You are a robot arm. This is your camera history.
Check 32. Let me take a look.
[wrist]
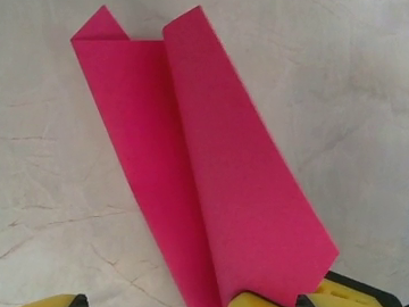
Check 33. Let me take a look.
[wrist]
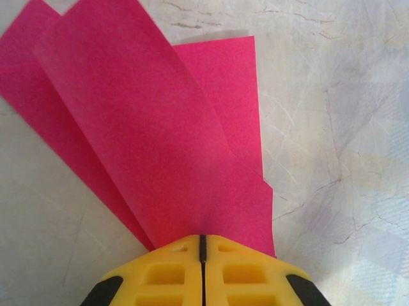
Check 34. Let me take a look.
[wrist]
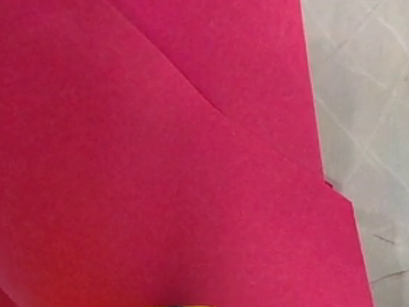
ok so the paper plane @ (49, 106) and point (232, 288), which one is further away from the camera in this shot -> Point (232, 288)
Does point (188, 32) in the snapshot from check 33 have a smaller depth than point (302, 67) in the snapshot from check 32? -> Yes
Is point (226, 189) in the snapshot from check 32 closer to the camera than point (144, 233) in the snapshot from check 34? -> No
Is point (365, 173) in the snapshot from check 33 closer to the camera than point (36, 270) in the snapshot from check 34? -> No
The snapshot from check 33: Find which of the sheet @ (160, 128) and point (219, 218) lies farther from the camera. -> Point (219, 218)
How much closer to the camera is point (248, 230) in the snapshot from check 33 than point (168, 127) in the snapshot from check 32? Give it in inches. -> 3.4 inches
